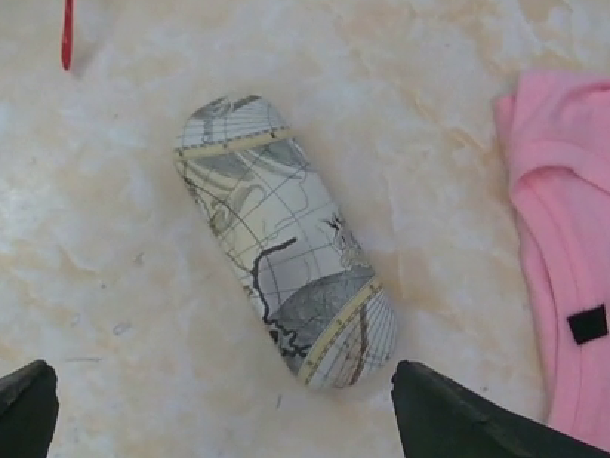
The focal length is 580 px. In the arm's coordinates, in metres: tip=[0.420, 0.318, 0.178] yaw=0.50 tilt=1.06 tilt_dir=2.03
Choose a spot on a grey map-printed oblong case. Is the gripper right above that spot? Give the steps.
Grey map-printed oblong case: at (304, 270)
Going straight down, the gripper lands at: (213, 390)
Gap right in the image ≈ 0.042 m
Gap up in the image ≈ 0.056 m
Image right, in the arm's axes = (cos(yaw), sin(yaw)) = (cos(0.50), sin(0.50)) = (0.878, 0.479)
Image up, in the arm's axes = (-sin(yaw), cos(yaw)) = (-0.479, 0.878)
Move = gap right · image right + gap up · image up = 0.042 · (0.878, 0.479) + 0.056 · (-0.479, 0.878) = (0.010, 0.069) m
Target = tip + move = (0.420, 0.318) + (0.010, 0.069) = (0.430, 0.387) m
Distance to move = √(0.010² + 0.069²) = 0.070 m
Lined up (within 0.02 m)? 0.070 ≥ 0.02, so no
